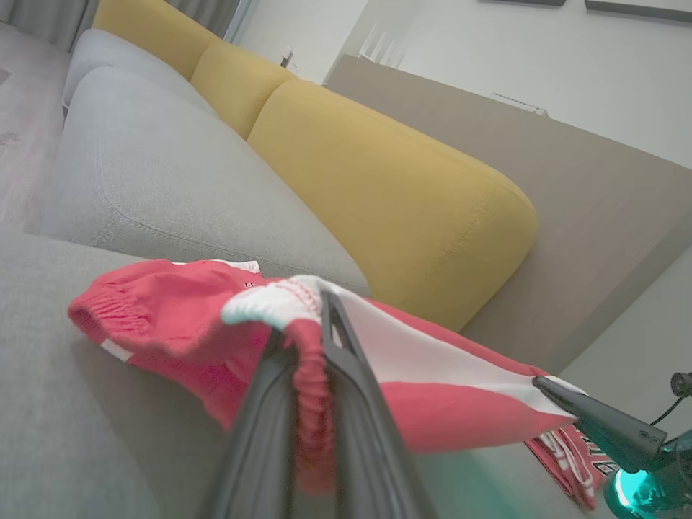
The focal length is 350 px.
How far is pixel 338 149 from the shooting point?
105.3 cm

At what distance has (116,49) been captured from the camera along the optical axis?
1.48 metres

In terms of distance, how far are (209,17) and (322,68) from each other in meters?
1.90

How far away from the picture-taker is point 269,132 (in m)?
1.38

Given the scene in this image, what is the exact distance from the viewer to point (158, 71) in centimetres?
153.8

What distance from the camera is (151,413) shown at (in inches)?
6.55

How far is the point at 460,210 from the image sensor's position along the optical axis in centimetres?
75.0

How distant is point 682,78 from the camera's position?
1.04 m

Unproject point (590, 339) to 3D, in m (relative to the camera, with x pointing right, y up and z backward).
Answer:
(0.613, -0.204, -0.927)

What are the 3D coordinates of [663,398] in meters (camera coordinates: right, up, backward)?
(0.753, -0.330, -0.862)

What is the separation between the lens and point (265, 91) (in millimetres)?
1515

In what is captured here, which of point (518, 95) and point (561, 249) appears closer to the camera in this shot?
point (561, 249)

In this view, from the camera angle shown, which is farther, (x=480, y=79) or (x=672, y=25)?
(x=480, y=79)

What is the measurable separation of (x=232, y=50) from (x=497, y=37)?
54.90 inches

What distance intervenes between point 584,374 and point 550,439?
712 millimetres

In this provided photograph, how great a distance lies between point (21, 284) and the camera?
0.19 m

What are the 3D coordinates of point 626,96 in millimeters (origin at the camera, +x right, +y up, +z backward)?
(839, 491, -1126)

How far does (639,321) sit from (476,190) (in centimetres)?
59.7

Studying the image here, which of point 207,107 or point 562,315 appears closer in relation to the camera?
point 562,315

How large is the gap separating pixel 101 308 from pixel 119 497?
3.38 inches

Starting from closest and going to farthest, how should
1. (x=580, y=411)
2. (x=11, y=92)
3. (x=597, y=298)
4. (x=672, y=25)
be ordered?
(x=580, y=411) < (x=597, y=298) < (x=672, y=25) < (x=11, y=92)

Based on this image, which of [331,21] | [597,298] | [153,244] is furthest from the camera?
[331,21]

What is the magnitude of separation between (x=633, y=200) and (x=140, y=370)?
983 mm
